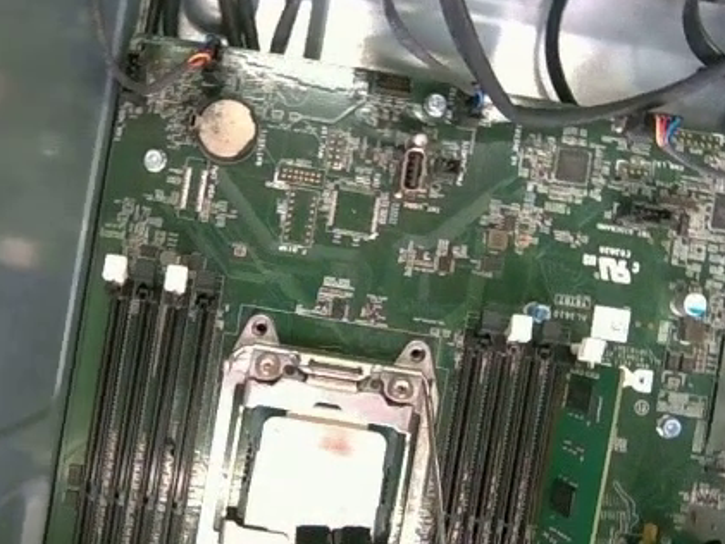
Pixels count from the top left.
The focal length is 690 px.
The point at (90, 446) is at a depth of twenty-three centimetres.
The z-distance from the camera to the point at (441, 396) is twenty-four centimetres.
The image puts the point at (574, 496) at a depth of twenty-two centimetres.
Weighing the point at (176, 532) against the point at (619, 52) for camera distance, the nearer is the point at (176, 532).
